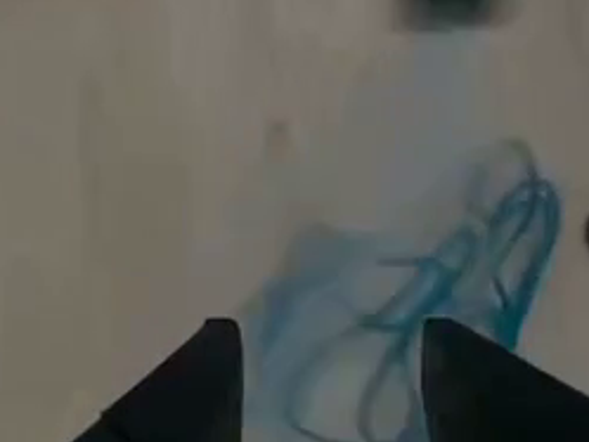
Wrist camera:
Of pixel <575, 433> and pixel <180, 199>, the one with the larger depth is pixel <180, 199>.
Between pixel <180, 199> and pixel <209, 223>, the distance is 1.6 centimeters.
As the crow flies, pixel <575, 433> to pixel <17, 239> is 27.3 centimeters.
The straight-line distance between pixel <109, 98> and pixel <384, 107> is 11.5 centimeters.
